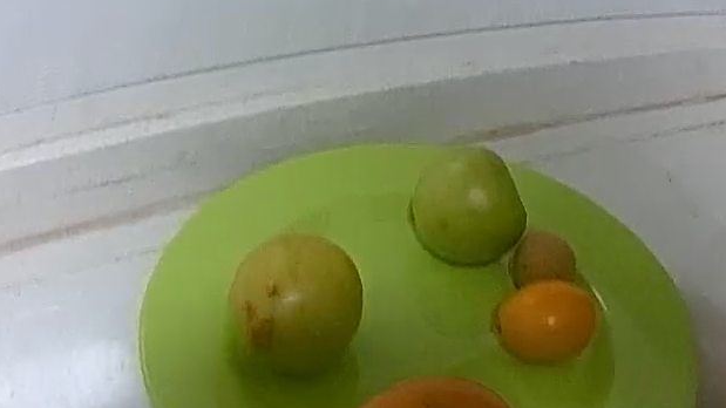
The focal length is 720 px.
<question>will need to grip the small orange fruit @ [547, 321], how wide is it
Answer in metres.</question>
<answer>0.040</answer>
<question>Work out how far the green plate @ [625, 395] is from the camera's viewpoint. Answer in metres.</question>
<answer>0.265</answer>
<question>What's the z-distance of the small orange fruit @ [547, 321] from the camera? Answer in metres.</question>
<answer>0.270</answer>
